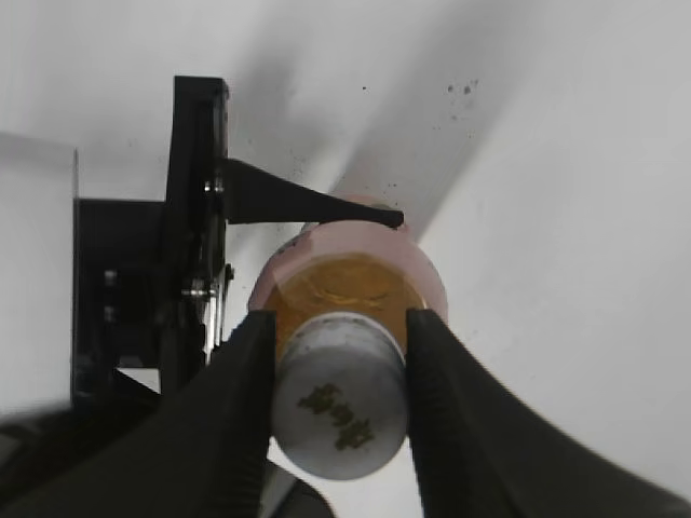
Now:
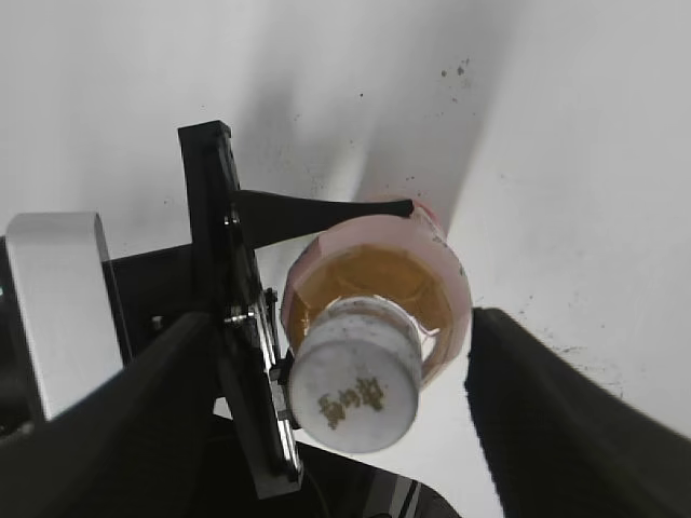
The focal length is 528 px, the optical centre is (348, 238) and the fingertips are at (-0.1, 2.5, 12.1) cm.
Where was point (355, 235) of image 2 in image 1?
[350, 240]
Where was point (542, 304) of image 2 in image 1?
[488, 340]
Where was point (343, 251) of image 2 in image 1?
[338, 256]
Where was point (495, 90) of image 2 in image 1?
[495, 117]
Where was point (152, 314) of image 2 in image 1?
[106, 268]
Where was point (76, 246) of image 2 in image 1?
[49, 183]
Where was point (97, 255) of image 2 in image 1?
[71, 198]
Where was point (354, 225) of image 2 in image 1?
[349, 228]
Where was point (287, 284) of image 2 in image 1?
[264, 272]
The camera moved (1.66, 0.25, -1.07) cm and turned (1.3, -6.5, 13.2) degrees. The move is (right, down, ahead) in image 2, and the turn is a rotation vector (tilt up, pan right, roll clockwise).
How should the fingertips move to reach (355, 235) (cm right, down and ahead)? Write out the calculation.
In image 1: (350, 240)
Lens distortion: small
Corrected for the turn = (350, 240) rotated by (-1.3, 6.5, -13.2) degrees = (411, 245)
Disparity in x = 411 − 355 = 56 px
Pixels from centre = 411 − 348 = 63 px
Depth = (focal length × move right − pixels from centre × move ahead) / disparity = (528 × 1.66 − 63 × (-1.07)) / 56 = (876.48 − (-67.41)) / 56 = 943.89 / 56 = 16.9 cm
Right of the camera = (x − centre x) × depth / focal length = (355 − 348) × 16.9 / 528 = 0.2 cm
Down from the camera = (y − centre y) × depth / focal length = (235 − 238) × 16.9 / 528 = -0.1 cm
From the fingertips = (right, down, depth) − fingertips = (0.2, -0.1, 16.9) − (-0.1, 2.5, 12.1) = (0.3, -2.6, 4.8) cm
Between the fingers? no
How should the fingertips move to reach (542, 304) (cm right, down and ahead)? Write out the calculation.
In image 1: (488, 340)
Lens distortion: small
Corrected for the turn = (488, 340) rotated by (-1.3, 6.5, -13.2) degrees = (577, 313)
Disparity in x = 577 − 542 = 35 px
Pixels from centre = 577 − 348 = 229 px
Depth = (focal length × move right − pixels from centre × move ahead) / disparity = (528 × 1.66 − 229 × (-1.07)) / 35 = (876.48 − (-245.03)) / 35 = 1121.51 / 35 = 32.0 cm
Right of the camera = (x − centre x) × depth / focal length = (542 − 348) × 32.0 / 528 = 11.8 cm
Down from the camera = (y − centre y) × depth / focal length = (304 − 238) × 32.0 / 528 = 4.0 cm
From the fingertips = (right, down, depth) − fingertips = (11.8, 4.0, 32.0) − (-0.1, 2.5, 12.1) = (11.9, 1.5, 19.9) cm
Between the fingers? no
